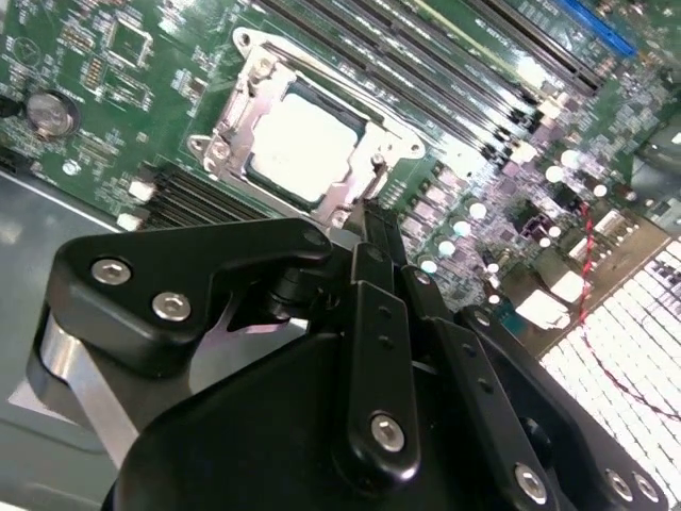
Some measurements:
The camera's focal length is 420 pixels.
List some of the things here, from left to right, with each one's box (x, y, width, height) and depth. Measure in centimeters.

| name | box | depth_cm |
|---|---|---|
| green motherboard | [0, 0, 681, 307] | 20.1 |
| red wire | [579, 203, 102, 219] | 17.0 |

